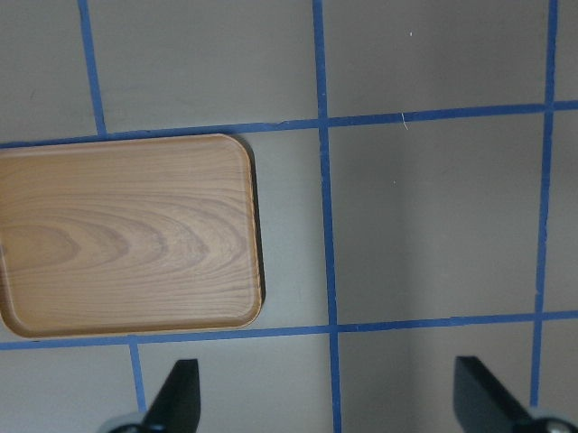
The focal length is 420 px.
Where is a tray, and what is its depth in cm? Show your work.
Position in the image: (129, 236)
Opposite edges: (123, 142), (132, 331)
Span in the image = √((132 - 123)² + (331 - 142)²) = 189 px
Actual span ≈ 22.4 cm
Distance from the camera = focal length · actual span / span in the image = 420 · 22.4 / 189 = 49.8 cm
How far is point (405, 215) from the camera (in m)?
0.471
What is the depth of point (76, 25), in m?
0.438
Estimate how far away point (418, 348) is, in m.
0.502
